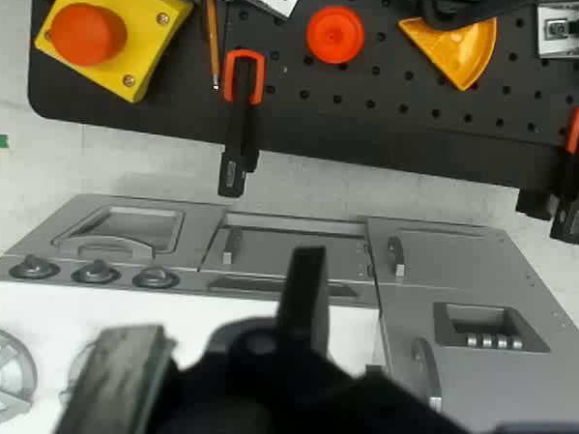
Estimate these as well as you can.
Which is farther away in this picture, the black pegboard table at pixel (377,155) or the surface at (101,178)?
The surface at (101,178).

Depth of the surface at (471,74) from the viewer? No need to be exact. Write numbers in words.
Five hundred twenty-three millimetres.

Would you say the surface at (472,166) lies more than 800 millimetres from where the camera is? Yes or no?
No.

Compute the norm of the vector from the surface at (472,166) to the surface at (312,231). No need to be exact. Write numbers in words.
Six hundred eighty-six millimetres.

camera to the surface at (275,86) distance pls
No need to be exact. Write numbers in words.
Five hundred forty-three millimetres.

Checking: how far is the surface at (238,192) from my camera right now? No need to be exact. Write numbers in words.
Five hundred fifty millimetres.

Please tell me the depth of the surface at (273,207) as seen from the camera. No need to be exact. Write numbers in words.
One thousand three hundred twenty-eight millimetres.

